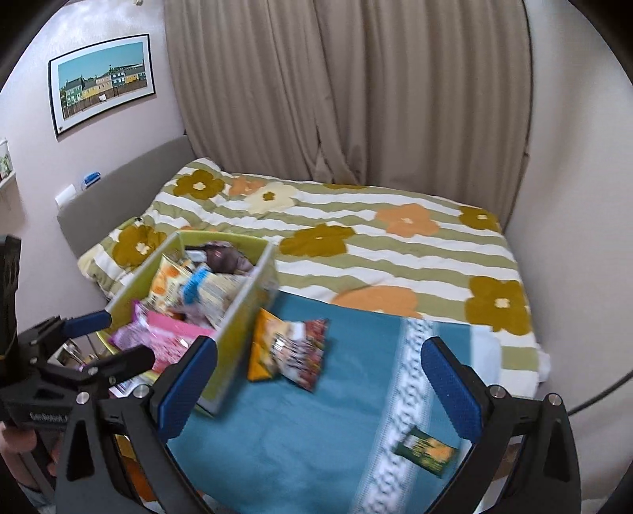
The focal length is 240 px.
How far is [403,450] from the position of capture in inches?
9.81

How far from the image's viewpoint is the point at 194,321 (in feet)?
1.076

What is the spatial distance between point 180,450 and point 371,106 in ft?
4.775

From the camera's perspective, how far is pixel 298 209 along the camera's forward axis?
111.0 centimetres

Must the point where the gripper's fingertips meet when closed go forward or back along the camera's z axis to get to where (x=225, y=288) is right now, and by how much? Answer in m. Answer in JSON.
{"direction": "forward", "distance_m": 0.190}

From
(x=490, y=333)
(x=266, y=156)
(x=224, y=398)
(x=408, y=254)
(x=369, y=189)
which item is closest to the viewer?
(x=224, y=398)

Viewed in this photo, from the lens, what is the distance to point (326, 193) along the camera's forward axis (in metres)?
1.186

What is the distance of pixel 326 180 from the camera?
1352 millimetres

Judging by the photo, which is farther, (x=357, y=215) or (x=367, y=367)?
(x=357, y=215)

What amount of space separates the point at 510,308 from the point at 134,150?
1.945 meters

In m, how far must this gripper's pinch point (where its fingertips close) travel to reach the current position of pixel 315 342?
0.220

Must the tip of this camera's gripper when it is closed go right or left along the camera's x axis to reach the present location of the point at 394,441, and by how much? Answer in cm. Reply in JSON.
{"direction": "right", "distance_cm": 10.6}

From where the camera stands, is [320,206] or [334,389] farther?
[320,206]

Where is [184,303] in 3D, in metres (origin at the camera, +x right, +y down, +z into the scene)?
(-0.194, 0.050, 0.316)

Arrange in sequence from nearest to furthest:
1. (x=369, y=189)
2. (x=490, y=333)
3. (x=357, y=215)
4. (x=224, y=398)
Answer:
1. (x=224, y=398)
2. (x=490, y=333)
3. (x=357, y=215)
4. (x=369, y=189)

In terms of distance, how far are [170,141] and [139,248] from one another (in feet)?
2.803

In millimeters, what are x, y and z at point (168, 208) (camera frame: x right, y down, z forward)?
(-753, -312, 1040)

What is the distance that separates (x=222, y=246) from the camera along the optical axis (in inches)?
14.94

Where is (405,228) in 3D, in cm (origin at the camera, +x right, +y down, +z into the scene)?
(35.7, -16.6, 93.4)

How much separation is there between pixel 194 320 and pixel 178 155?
4.820 feet

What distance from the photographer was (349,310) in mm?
460

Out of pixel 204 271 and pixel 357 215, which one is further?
pixel 357 215

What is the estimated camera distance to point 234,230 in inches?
39.93

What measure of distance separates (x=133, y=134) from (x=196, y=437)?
158.4cm

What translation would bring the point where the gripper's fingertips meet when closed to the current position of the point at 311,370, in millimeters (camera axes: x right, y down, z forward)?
(-10, 105, 192)

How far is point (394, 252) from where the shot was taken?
83.7 cm

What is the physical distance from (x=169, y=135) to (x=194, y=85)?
1.257ft
